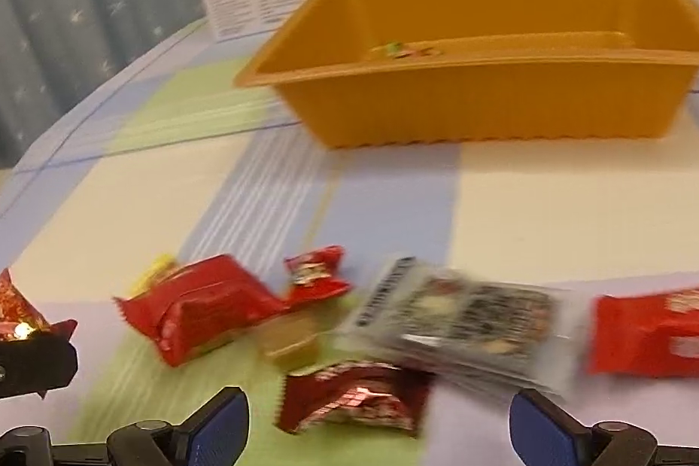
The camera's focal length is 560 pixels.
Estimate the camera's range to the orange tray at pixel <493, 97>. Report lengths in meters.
0.284 meters
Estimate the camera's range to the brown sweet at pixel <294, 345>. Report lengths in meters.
0.209 meters
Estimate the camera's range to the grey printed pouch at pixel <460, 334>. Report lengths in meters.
0.185 meters
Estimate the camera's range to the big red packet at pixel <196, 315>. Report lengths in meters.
0.213 meters
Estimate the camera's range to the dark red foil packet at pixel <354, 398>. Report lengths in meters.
0.178 meters
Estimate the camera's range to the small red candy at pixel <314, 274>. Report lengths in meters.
0.229 meters
